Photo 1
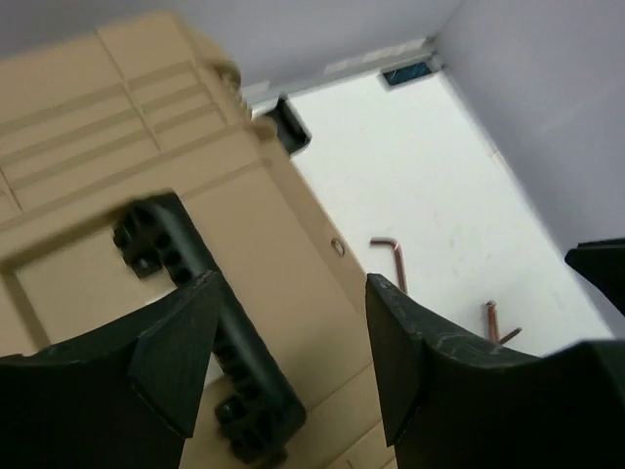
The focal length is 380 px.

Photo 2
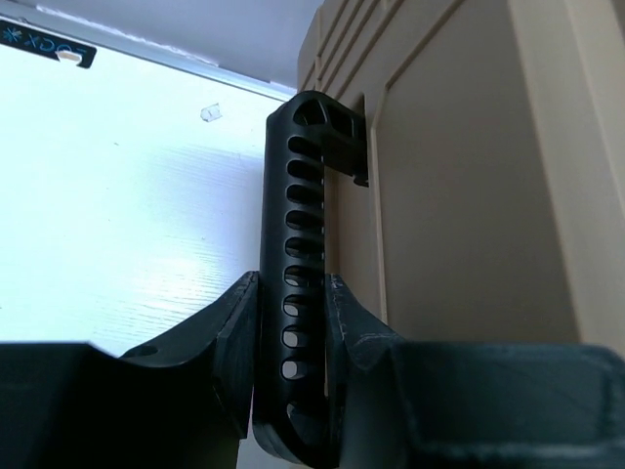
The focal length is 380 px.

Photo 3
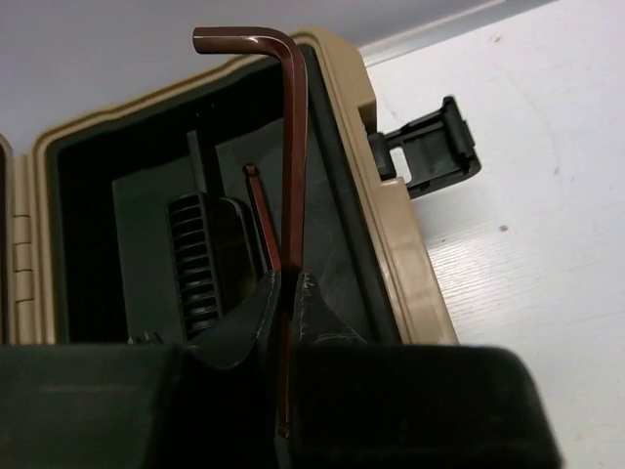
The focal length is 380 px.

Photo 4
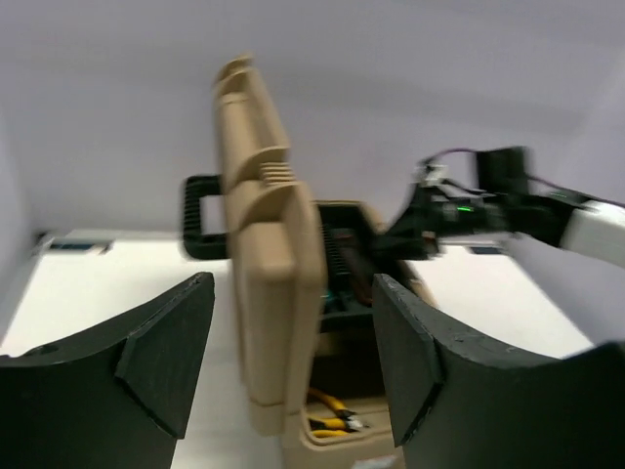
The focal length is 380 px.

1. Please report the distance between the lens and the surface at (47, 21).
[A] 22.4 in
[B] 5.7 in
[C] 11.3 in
[A]
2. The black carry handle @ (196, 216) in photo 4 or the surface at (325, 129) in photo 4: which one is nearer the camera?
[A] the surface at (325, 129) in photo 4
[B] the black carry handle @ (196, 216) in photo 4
[B]
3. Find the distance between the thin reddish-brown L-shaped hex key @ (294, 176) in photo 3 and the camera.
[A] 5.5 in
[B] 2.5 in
[A]
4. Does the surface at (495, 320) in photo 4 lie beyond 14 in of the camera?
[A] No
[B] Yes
[B]
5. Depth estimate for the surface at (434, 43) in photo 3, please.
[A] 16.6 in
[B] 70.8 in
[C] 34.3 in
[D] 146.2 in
[A]
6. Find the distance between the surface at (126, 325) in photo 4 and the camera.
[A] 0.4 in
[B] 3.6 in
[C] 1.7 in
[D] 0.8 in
[B]
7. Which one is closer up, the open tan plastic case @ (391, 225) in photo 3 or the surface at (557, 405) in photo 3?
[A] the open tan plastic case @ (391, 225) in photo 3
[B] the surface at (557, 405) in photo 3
[A]
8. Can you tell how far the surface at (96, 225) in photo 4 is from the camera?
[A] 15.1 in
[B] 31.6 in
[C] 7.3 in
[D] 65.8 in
[B]
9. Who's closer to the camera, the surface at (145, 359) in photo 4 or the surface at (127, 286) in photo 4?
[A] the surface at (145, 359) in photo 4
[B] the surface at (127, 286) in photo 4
[A]
